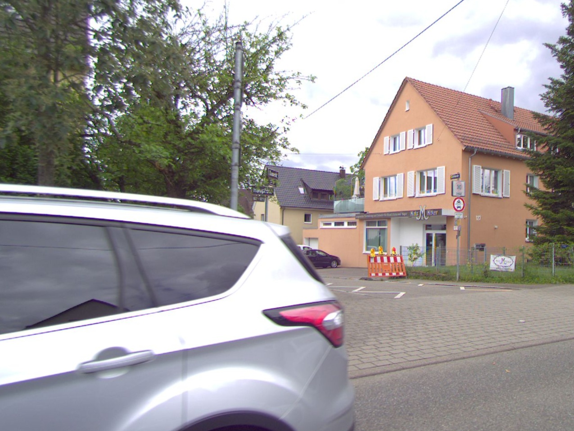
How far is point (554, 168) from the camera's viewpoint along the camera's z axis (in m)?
19.5

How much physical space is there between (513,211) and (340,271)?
28.1m

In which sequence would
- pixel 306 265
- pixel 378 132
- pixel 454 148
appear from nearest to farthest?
pixel 306 265 < pixel 454 148 < pixel 378 132

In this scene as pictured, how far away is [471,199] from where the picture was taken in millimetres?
25053

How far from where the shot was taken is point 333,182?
48084 mm

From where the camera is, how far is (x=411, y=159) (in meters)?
28.4

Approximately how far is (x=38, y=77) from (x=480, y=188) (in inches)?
1005

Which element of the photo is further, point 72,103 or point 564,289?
point 564,289

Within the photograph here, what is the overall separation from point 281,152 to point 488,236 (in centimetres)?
1857

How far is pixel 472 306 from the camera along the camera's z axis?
8945mm

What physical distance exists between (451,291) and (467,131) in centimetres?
1740

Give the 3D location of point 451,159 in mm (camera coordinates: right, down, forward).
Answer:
(9672, -3175, 25225)

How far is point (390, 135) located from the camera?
3099 cm

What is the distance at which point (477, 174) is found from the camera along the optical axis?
25141mm

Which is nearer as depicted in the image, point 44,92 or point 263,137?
point 44,92

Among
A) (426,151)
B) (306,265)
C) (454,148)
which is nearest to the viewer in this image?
(306,265)

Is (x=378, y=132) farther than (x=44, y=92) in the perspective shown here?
Yes

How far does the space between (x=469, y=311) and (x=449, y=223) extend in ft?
58.7

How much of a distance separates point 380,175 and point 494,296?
72.6 ft

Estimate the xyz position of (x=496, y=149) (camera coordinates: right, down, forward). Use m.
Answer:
(12.59, -3.86, 25.38)

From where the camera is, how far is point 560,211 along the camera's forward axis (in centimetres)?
1876

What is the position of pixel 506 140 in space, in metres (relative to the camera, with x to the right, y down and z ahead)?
(14.14, -4.67, 27.15)

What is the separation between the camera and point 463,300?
9770 mm
